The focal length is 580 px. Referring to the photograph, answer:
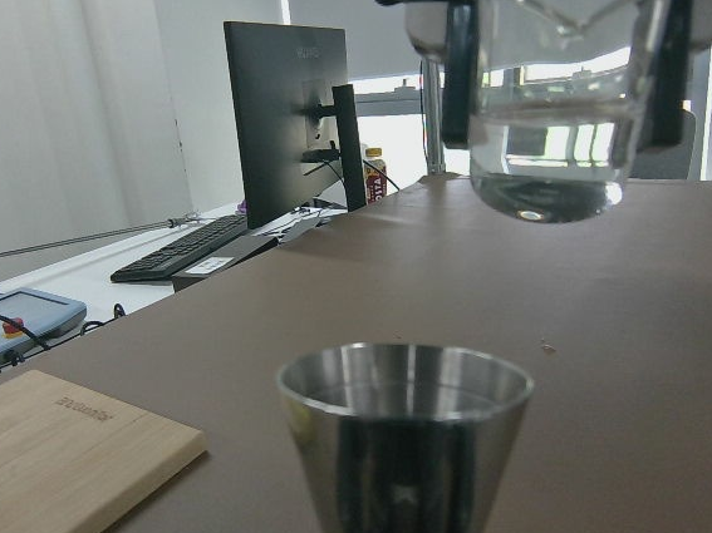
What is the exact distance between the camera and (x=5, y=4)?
2.402m

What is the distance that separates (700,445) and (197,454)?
35.4 cm

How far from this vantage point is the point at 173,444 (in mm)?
428

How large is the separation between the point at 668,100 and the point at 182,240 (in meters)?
1.297

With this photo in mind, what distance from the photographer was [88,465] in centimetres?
41.3

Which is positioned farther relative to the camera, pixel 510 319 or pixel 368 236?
pixel 368 236

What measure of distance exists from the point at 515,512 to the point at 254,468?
18.1 centimetres

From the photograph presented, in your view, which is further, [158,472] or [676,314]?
[676,314]

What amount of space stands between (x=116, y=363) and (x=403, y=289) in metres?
0.338

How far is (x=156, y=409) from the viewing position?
0.509 meters

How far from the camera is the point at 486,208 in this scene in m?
1.049

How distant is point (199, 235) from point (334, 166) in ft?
1.279

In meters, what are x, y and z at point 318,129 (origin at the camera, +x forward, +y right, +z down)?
(1.159, -0.075, -0.273)

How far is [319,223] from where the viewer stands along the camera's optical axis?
1.251 metres

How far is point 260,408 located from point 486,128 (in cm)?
39.0

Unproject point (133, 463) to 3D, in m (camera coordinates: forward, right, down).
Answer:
(0.411, -0.158, 0.140)

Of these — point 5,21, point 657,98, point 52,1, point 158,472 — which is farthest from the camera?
point 5,21

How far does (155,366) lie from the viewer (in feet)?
1.920

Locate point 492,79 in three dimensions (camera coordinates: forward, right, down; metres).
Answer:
(0.153, 0.036, -0.049)

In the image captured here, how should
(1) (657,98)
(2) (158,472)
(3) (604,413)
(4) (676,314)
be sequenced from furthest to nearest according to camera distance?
(4) (676,314)
(3) (604,413)
(2) (158,472)
(1) (657,98)

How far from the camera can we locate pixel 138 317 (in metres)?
0.714

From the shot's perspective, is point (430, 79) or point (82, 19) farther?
point (82, 19)

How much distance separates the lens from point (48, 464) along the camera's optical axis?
418mm
